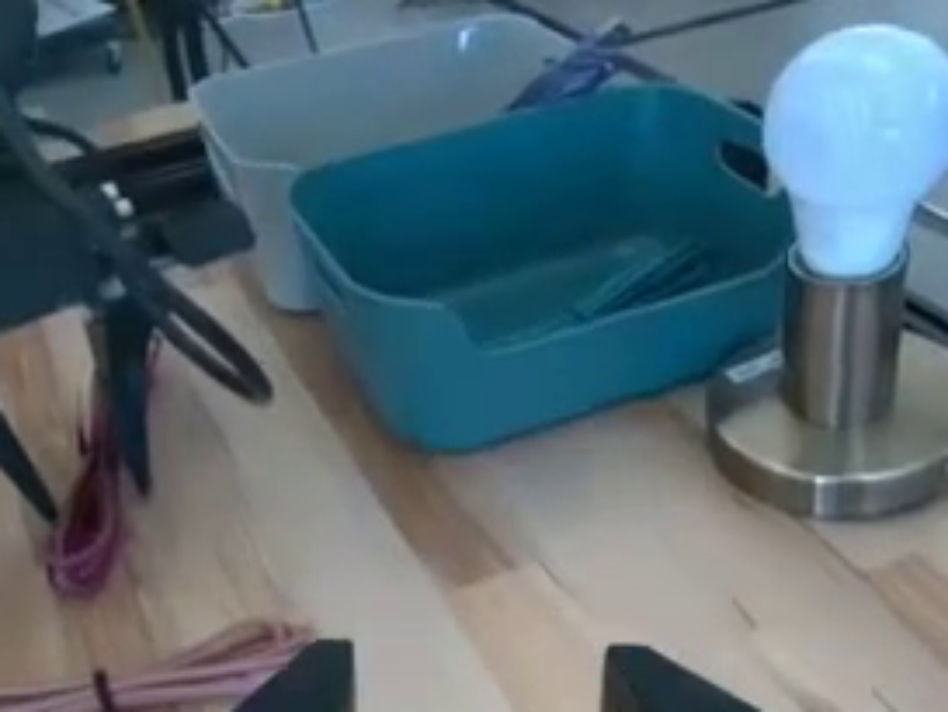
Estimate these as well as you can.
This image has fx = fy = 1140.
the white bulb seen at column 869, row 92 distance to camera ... 13.2 in
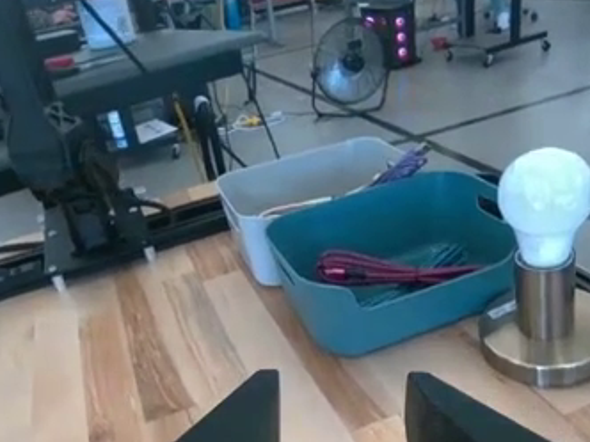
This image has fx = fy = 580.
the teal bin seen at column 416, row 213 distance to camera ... 22.1 in
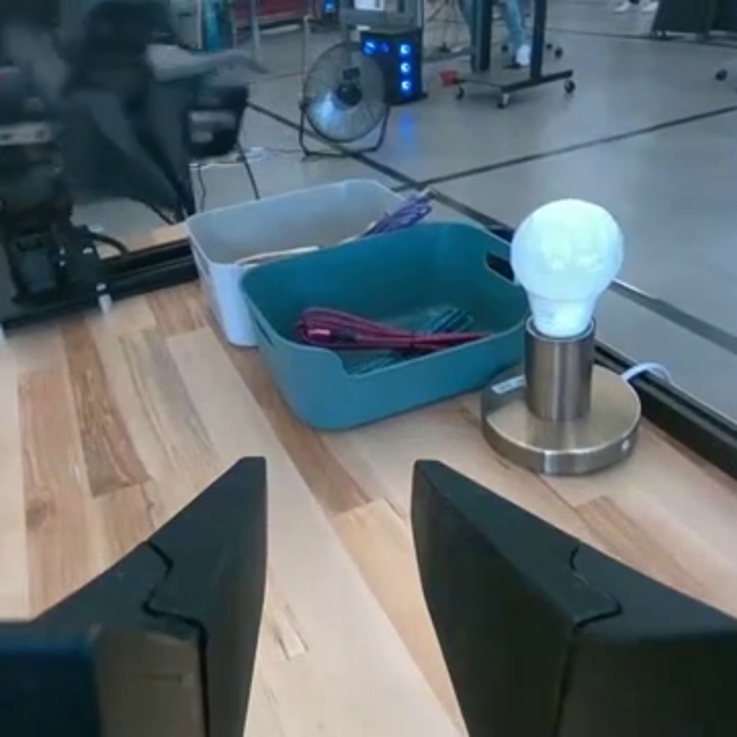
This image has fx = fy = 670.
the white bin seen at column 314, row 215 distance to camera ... 26.0 in
